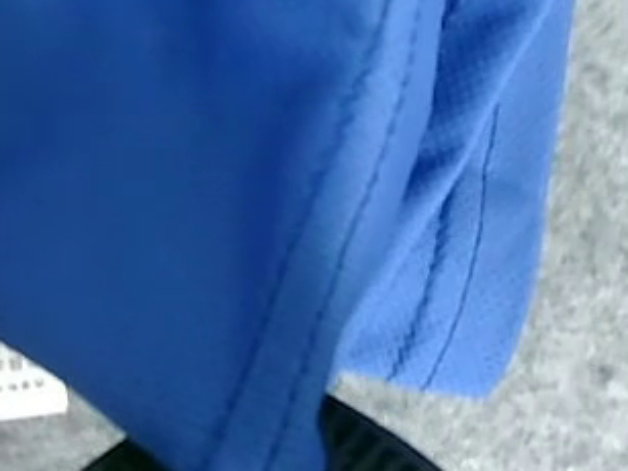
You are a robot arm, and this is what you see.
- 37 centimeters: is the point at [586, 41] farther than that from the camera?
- no
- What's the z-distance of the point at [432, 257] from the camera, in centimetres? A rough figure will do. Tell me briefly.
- About 14 centimeters.
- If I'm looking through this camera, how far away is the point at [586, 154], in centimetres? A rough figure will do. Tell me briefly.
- Roughly 16 centimeters.
